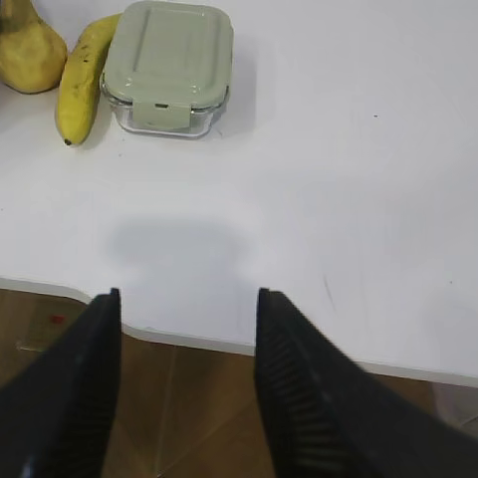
How far away from the fingertips is the pear located at (26, 49)? Roughly is fine. Tell me briefly.
Around 37 cm, I'd say.

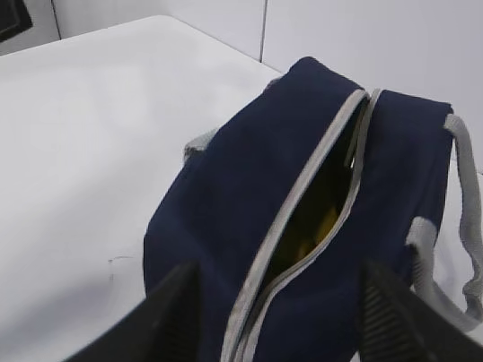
How far away from the fingertips is the bag located at (263, 179)? Roughly is fine. Tell me briefly.
Around 11 cm, I'd say.

